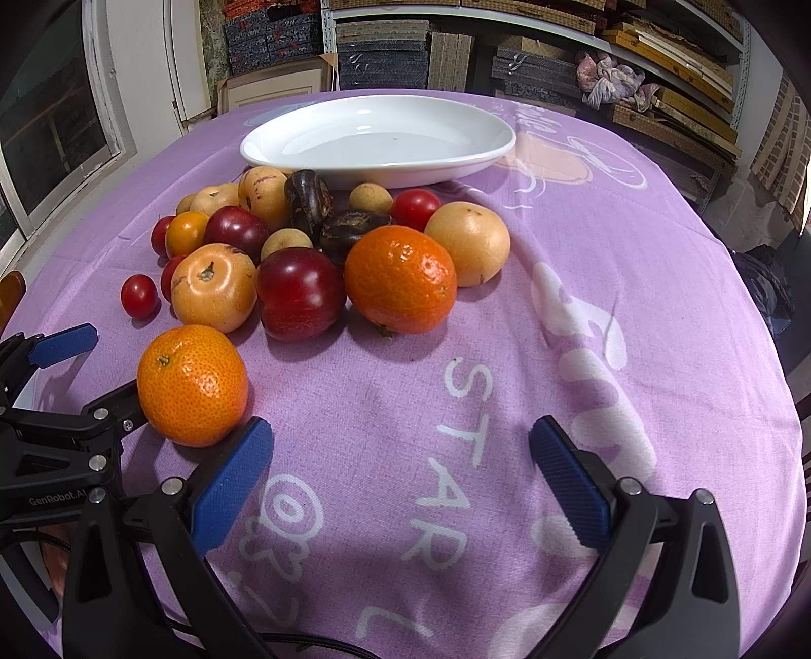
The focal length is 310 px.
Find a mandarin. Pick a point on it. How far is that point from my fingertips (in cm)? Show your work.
Where the fingertips would meet: at (403, 419), depth ~ 12.9 cm
Mandarin: at (398, 273), depth ~ 11.0 cm
Ahead = object depth - fingertip depth = 11.0 - 12.9 = -1.9 cm
Right of the fingertips ~ -0.2 cm
Down from the fingertips ~ -5.8 cm
Distance = sqrt(ahead**2 + right**2 + down**2) = sqrt((-1.9)**2 + (-0.2)**2 + (-5.8)**2) = 6.1 cm
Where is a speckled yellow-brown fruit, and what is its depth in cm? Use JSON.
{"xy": [471, 232], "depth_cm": 14.1}
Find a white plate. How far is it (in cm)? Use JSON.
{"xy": [393, 140], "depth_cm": 27.3}
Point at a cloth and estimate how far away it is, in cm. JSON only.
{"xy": [401, 527], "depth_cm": 9.4}
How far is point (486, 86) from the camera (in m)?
1.021
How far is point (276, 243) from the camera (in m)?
0.148
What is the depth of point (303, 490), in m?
0.101
